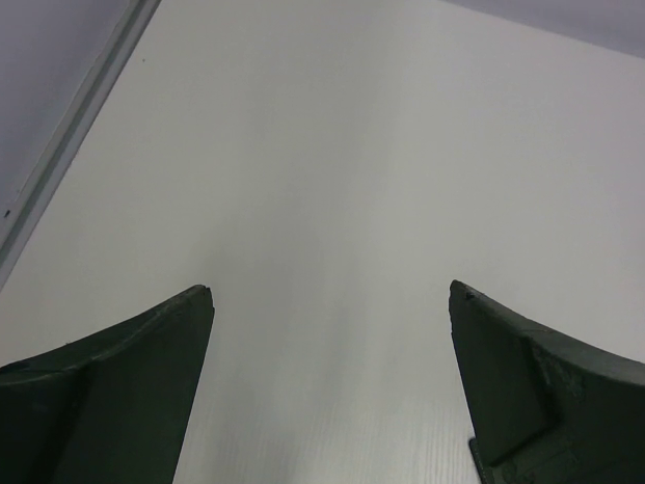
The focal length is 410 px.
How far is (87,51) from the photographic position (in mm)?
479

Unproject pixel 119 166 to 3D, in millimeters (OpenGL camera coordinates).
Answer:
(-203, 76, -407)

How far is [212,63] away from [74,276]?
28.1cm

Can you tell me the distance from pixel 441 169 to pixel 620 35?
0.401 meters

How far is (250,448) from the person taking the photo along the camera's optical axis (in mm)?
325

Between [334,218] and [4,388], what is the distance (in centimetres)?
36.7

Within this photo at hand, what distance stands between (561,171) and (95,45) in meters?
0.584

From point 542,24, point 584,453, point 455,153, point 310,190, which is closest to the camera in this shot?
point 584,453

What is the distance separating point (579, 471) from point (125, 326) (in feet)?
0.334

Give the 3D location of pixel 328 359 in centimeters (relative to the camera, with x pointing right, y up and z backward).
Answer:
(0.6, -10.5, -36.0)

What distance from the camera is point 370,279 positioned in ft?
1.295

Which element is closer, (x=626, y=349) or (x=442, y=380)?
(x=442, y=380)

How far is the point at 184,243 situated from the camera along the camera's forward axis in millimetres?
384

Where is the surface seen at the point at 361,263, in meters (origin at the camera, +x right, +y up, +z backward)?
(0.039, -0.021, -0.401)

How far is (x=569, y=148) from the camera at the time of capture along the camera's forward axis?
50.1 centimetres

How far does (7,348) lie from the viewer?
33.0 centimetres

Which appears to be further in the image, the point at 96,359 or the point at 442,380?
the point at 442,380

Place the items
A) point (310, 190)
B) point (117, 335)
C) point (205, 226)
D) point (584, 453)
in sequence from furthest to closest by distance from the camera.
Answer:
point (310, 190), point (205, 226), point (117, 335), point (584, 453)

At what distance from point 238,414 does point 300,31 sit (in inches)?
17.78

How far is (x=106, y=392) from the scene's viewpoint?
80 millimetres

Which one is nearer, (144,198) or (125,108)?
(144,198)

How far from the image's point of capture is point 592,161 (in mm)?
498

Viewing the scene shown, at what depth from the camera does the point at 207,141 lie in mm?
432
